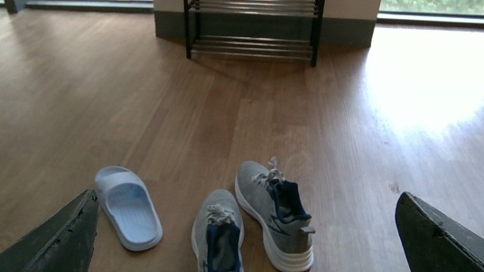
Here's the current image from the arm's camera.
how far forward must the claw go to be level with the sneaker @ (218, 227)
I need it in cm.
30 centimeters.

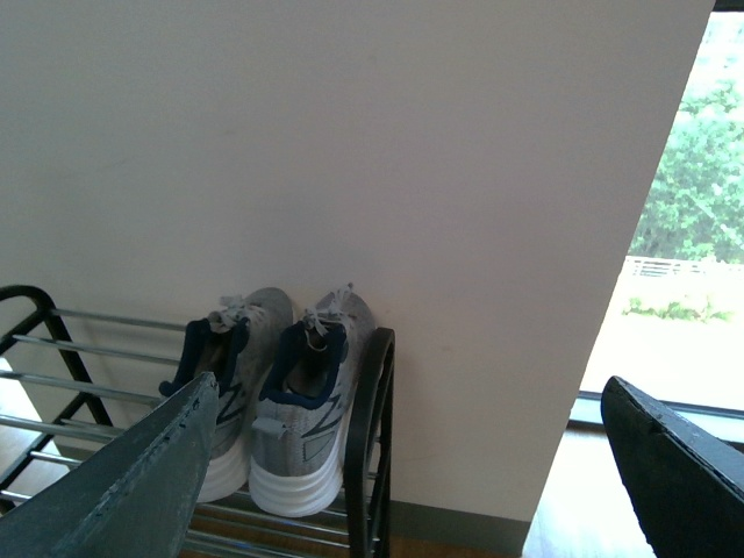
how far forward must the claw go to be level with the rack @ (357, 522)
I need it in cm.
20 centimeters.

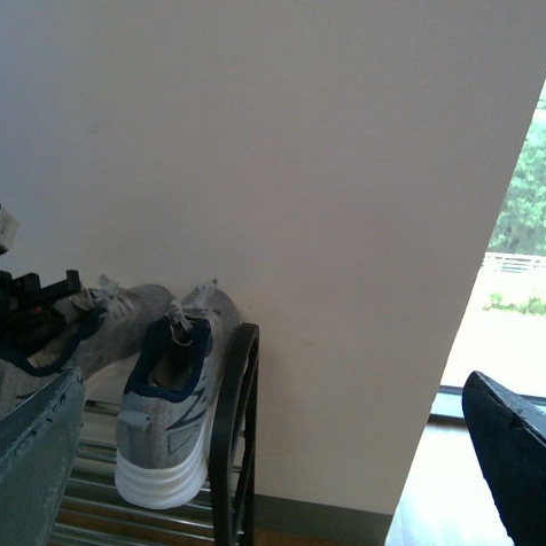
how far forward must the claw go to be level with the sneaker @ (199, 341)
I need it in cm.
28 centimeters.

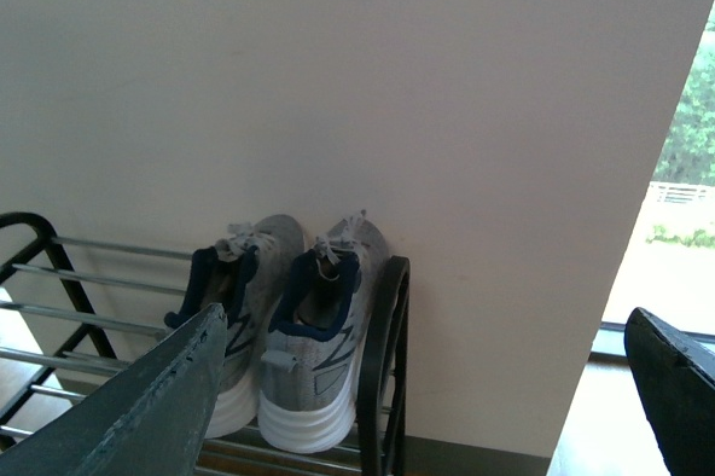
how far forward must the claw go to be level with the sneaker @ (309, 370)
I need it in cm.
18 centimeters.

